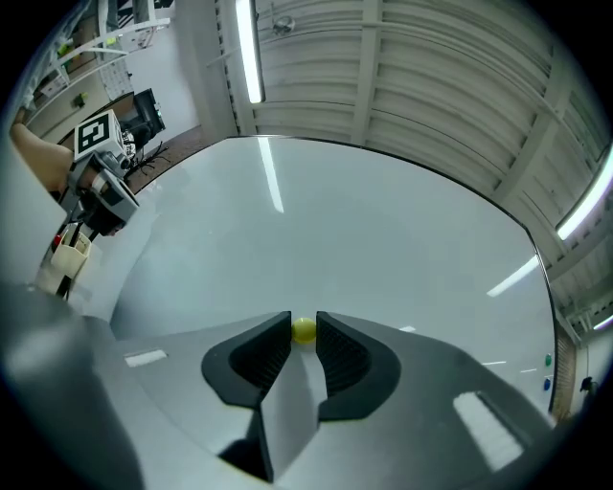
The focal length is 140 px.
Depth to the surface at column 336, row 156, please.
29.1 centimetres
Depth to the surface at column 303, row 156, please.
29.7 centimetres
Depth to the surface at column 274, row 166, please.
27.2 centimetres
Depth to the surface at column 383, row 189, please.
20.7 centimetres
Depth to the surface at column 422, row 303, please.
10.1 centimetres
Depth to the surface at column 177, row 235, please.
16.5 centimetres
